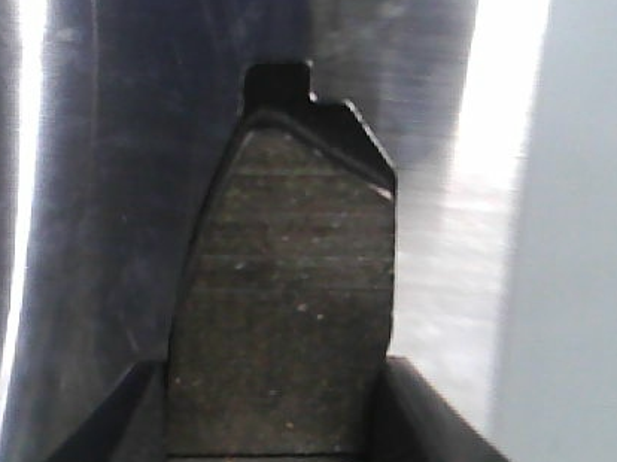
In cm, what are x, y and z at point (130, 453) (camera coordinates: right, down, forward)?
(-2.3, 2.9, 9.5)

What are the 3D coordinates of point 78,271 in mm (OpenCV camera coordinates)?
(-58, 10, 186)

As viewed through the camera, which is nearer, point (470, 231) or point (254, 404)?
point (254, 404)

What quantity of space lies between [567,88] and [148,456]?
0.155m

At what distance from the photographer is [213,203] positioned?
0.113 m

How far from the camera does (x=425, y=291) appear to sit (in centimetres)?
18.9

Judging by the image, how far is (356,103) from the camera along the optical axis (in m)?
0.188

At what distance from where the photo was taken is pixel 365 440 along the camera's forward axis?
0.118 m

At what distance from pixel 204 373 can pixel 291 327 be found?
0.051ft

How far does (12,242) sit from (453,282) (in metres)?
0.112

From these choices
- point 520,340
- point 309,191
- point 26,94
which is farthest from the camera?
point 520,340

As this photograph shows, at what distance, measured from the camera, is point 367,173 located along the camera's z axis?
0.114m

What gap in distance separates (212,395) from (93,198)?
8.7cm

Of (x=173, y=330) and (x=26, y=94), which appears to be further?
(x=26, y=94)

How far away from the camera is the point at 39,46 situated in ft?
0.607

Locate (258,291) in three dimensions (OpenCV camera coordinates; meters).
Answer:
(-0.008, 0.009, 0.115)

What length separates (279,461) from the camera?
0.387ft

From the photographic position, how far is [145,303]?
0.187 m

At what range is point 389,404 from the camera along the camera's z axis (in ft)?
0.359

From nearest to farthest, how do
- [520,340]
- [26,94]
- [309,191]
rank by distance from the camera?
[309,191] → [26,94] → [520,340]

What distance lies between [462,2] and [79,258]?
0.379 feet

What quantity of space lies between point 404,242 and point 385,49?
1.92 inches

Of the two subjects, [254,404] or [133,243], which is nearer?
[254,404]
